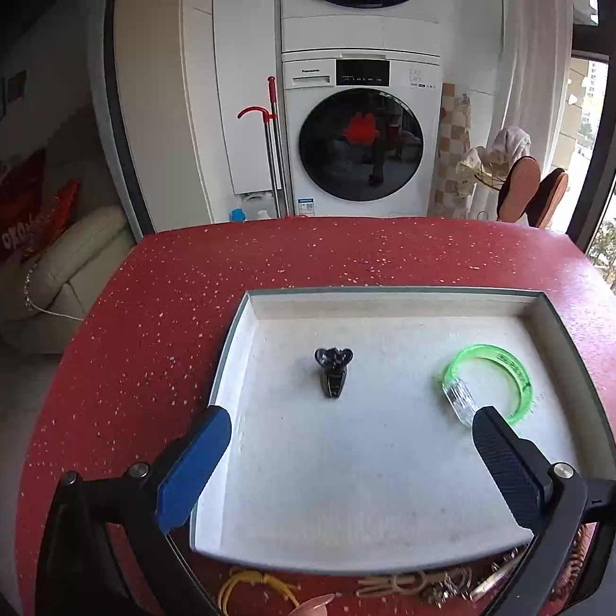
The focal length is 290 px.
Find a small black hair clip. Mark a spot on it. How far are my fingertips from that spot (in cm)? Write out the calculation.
Where the fingertips would meet: pixel (351, 400), depth ≈ 13.1 cm
Small black hair clip: pixel (332, 372), depth ≈ 21.7 cm
Ahead = object depth − fingertip depth = 21.7 − 13.1 = 8.6 cm
Right of the fingertips ≈ -1.4 cm
Down from the fingertips ≈ 0.1 cm
Total distance = √(ahead² + right² + down²) = √(8.6² + (-1.4)² + 0.1²) = 8.7 cm
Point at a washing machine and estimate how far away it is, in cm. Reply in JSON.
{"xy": [361, 141], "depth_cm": 98.7}
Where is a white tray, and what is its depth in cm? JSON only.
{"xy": [235, 341], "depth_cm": 21.8}
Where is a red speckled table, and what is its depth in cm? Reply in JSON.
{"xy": [168, 303], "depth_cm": 29.2}
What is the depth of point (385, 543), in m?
0.144
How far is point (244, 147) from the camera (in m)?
0.984
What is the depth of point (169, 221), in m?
0.883
